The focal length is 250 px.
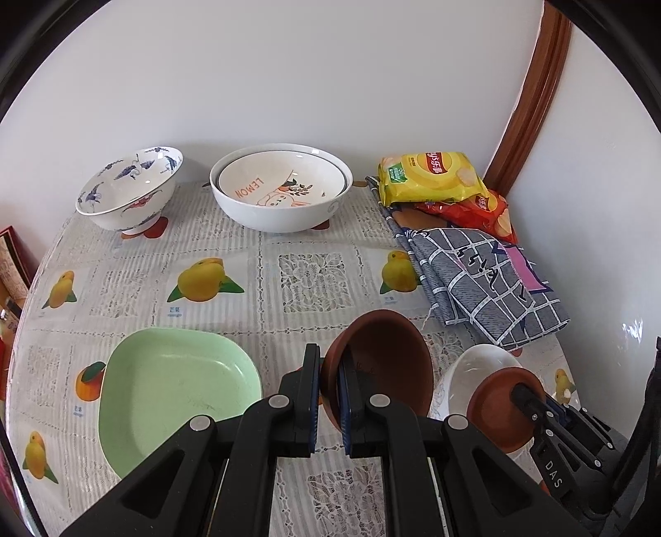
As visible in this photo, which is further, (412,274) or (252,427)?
(412,274)

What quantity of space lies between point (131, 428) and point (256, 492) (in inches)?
8.08

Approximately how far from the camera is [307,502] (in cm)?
15.8

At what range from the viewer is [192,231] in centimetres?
31.9

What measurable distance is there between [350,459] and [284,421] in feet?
0.53

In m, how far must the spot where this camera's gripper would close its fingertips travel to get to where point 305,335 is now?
0.13

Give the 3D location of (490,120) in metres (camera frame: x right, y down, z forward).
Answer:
(0.376, -0.384, 0.397)

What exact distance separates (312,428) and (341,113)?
46.2cm

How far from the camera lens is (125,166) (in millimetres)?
294

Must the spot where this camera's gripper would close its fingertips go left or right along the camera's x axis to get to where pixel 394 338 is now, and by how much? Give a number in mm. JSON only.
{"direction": "right", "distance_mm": 39}

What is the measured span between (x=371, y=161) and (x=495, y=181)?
0.34m

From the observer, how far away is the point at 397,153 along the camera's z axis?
1.489 feet

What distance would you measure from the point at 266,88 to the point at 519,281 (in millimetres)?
506

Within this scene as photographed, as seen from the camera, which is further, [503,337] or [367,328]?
[503,337]

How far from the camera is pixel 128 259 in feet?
0.89

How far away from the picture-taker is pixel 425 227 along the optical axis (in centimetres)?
39.2

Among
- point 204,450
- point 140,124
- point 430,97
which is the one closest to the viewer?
point 204,450

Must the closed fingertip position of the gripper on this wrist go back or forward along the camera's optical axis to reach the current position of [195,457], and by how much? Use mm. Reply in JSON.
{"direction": "back", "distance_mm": 80}

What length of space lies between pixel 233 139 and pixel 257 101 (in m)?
0.08

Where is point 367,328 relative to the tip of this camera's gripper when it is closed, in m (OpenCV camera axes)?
(0.021, -0.014, -0.003)

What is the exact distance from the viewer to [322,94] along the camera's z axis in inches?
13.27

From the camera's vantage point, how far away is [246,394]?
19.2 centimetres

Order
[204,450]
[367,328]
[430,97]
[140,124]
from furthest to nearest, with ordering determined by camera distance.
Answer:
[430,97]
[140,124]
[367,328]
[204,450]

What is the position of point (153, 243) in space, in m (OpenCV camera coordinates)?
(-0.244, -0.062, 0.294)

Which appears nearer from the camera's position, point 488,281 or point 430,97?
point 488,281

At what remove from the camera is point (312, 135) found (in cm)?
39.5

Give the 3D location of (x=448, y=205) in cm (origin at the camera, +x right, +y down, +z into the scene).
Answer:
(21.4, -14.4, 39.2)
